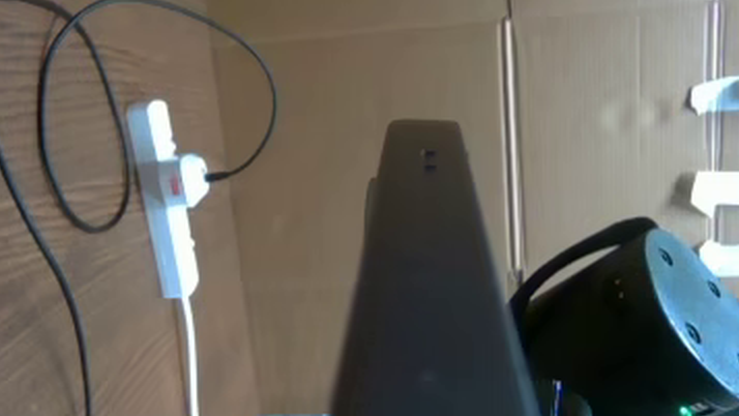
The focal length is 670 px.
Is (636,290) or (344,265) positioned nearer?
(636,290)

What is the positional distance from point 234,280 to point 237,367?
13.1cm

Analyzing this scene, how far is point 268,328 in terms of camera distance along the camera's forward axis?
42.73 inches

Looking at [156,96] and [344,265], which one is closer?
[156,96]

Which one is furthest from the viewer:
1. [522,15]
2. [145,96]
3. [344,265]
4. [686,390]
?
[344,265]

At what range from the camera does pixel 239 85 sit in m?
1.02

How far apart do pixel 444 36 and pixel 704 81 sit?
39.3 centimetres

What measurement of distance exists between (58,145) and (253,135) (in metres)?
0.52

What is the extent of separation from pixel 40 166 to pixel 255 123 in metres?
0.55

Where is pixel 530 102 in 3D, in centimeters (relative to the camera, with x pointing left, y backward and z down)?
(-24.0, -101.4, -15.6)

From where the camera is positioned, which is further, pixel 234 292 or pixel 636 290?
pixel 234 292

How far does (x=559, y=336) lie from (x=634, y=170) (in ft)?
2.97

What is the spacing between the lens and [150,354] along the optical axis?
2.170 feet

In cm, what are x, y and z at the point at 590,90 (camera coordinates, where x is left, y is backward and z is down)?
(-32.8, -100.9, -17.3)

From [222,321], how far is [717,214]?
2.514 feet

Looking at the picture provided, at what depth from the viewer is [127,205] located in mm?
644

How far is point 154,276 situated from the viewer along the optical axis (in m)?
0.70

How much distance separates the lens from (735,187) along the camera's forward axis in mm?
1029

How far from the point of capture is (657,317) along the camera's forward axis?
0.593 ft

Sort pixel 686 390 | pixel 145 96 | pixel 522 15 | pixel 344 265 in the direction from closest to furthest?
pixel 686 390
pixel 145 96
pixel 522 15
pixel 344 265

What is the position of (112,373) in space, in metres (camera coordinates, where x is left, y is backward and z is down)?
(0.222, -0.574, 0.144)

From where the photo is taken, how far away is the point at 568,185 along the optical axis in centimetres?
103.6

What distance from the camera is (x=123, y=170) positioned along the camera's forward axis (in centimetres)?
64.8
